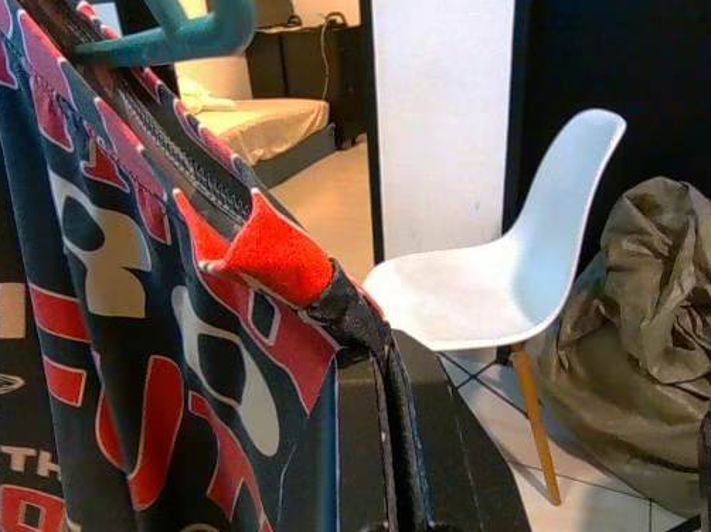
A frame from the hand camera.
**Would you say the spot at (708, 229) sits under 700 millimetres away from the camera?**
no

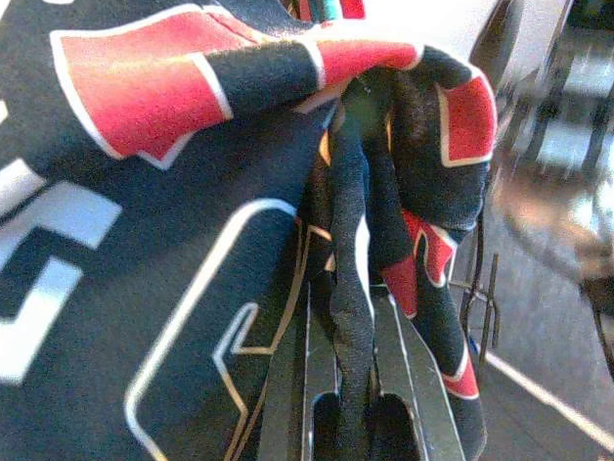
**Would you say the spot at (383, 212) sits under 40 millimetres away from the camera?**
no

